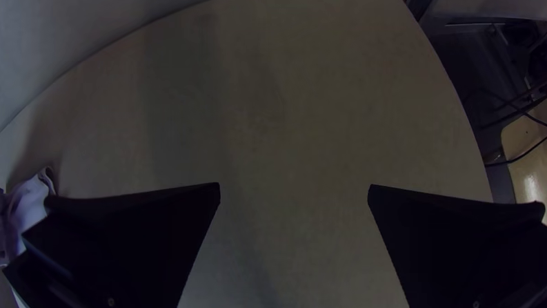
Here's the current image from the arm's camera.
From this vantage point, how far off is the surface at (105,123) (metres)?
roughly 0.284 m
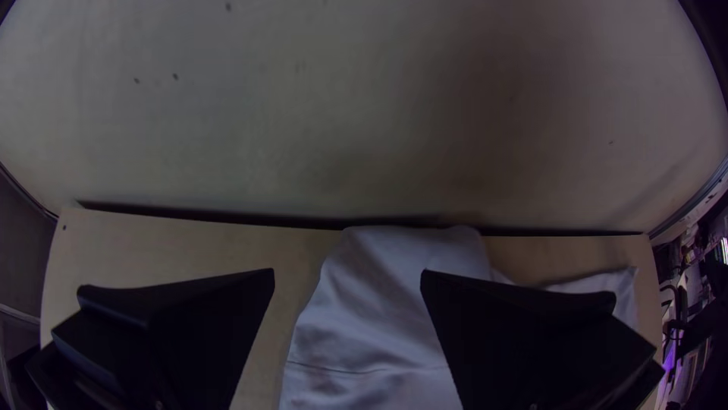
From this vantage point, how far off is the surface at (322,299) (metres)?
roughly 0.201 m
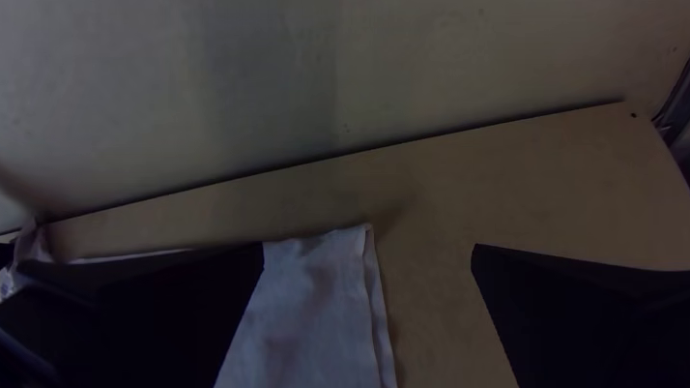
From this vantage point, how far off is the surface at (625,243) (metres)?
roughly 0.184 m
